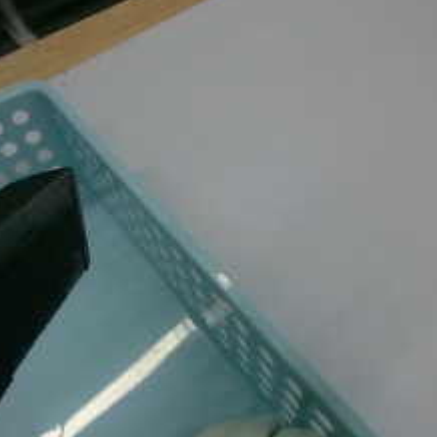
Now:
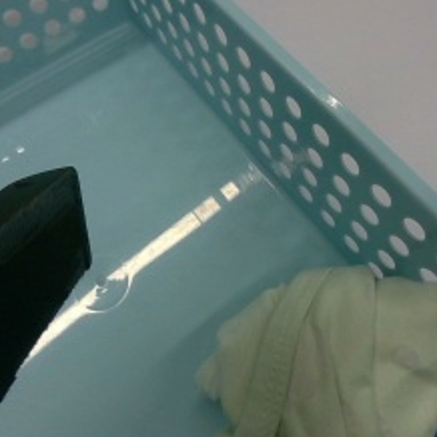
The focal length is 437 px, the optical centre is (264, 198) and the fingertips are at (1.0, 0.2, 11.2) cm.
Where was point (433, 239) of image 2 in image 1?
[309, 398]
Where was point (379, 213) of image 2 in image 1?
[271, 370]
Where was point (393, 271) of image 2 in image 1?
[296, 420]
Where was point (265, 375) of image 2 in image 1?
out of view
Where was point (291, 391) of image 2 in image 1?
out of view
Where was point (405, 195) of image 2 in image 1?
[280, 360]
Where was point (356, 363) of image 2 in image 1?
out of view
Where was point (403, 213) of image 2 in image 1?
[284, 373]
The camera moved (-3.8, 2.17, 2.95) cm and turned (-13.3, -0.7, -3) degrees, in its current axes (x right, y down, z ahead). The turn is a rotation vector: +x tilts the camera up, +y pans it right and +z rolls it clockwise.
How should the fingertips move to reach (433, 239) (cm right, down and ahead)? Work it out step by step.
Match in image 1: (309, 398)
Lens distortion: small
Corrected for the turn = (309, 398) rotated by (13.3, 0.7, 3) degrees = (304, 287)
Shift in x = 304 − 433 = -129 px
Pixels from centre = 304 − 264 = 40 px
Depth = (focal length × move right − pixels from centre × move ahead) / shift = (437 × (-3.8) − 40 × 2.95) / (-129) = (-1660.6 − 118) / (-129) = -1778.6 / (-129) = 13.8 cm
Right of the camera = (x − centre x) × depth / focal length = (433 − 264) × 13.8 / 437 = 5.3 cm
Down from the camera = (y − centre y) × depth / focal length = (239 − 198) × 13.8 / 437 = 1.3 cm
Offset = (right, down, depth) − fingertips = (5.3, 1.3, 13.8) − (1.0, 0.2, 11.2) = (4.3, 1.1, 2.6) cm
Is that point where the fingertips would close? no
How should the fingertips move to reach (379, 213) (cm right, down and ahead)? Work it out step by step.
Match in image 1: (271, 370)
Lens distortion: small
Corrected for the turn = (271, 370) rotated by (13.3, 0.7, 3) degrees = (270, 261)
Shift in x = 270 − 379 = -109 px
Pixels from centre = 270 − 264 = 6 px
Depth = (focal length × move right − pixels from centre × move ahead) / shift = (437 × (-3.8) − 6 × 2.95) / (-109) = (-1660.6 − 17.7) / (-109) = -1678.3 / (-109) = 15.4 cm
Right of the camera = (x − centre x) × depth / focal length = (379 − 264) × 15.4 / 437 = 4.1 cm
Down from the camera = (y − centre y) × depth / focal length = (213 − 198) × 15.4 / 437 = 0.5 cm
Offset = (right, down, depth) − fingertips = (4.1, 0.5, 15.4) − (1.0, 0.2, 11.2) = (3.1, 0.3, 4.2) cm
Is that point where the fingertips would close? no
